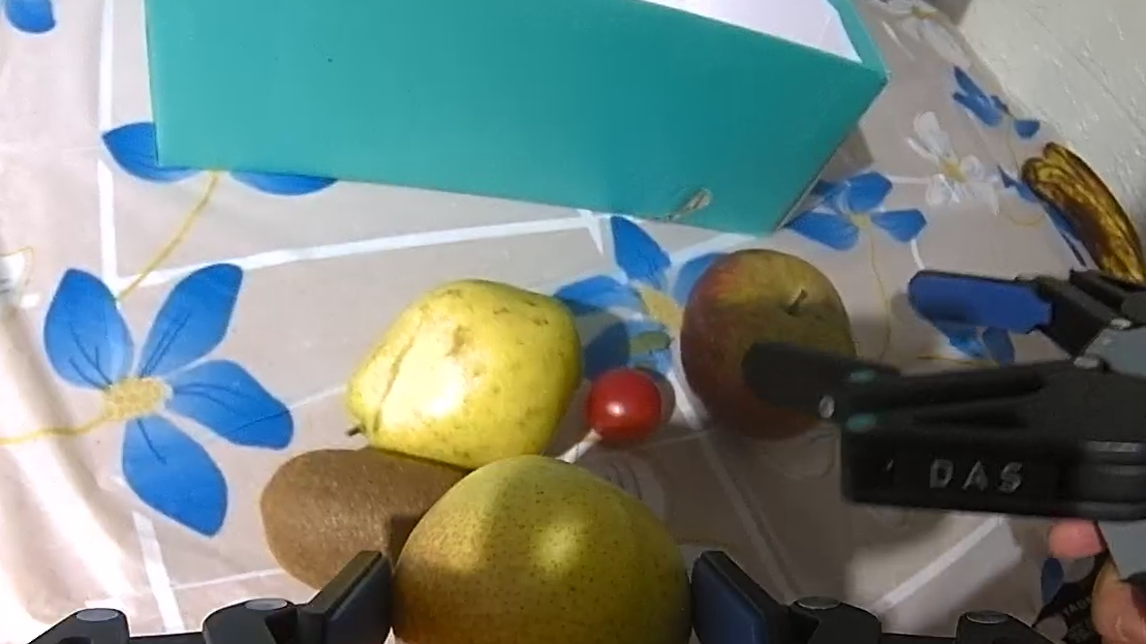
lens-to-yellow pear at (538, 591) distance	117 millimeters
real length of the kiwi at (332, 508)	56 millimeters
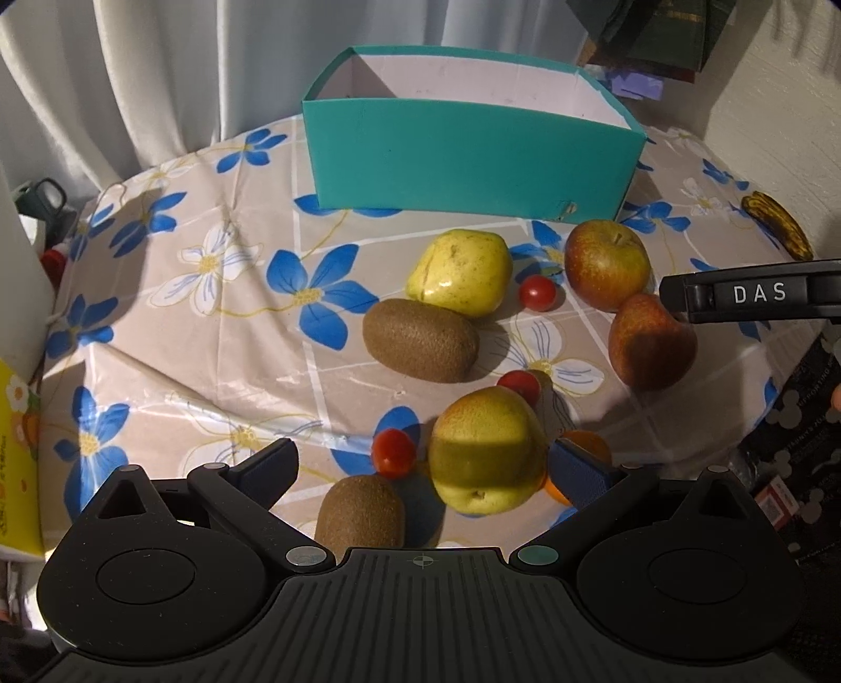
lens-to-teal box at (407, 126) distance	266 millimeters
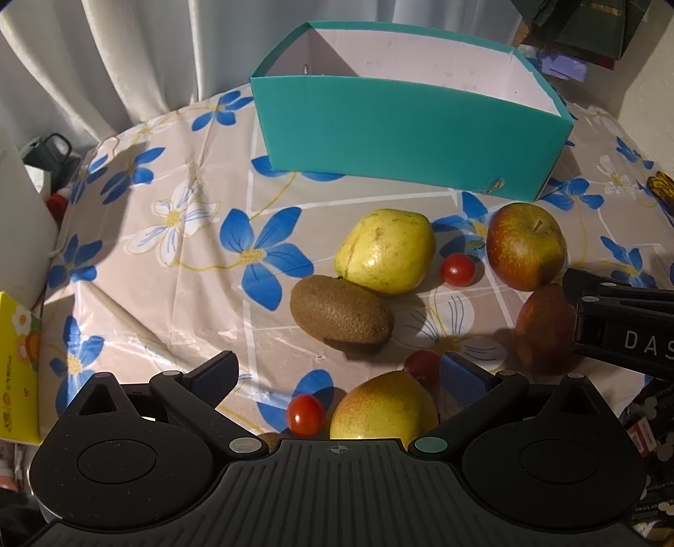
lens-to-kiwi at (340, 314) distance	188 millimeters
